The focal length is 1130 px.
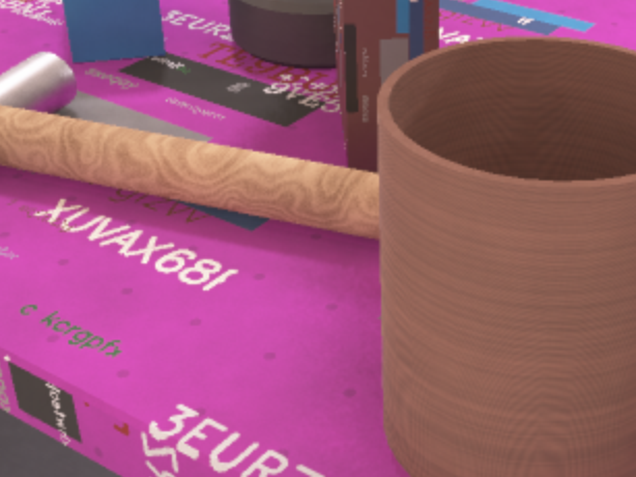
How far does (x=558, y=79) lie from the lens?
330 millimetres

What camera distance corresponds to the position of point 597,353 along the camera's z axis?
0.279m

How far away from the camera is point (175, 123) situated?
20.75 inches

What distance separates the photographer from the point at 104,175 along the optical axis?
0.465 meters

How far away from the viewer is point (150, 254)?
0.435m

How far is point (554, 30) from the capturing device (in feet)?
1.992

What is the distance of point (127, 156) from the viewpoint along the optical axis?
1.502 ft
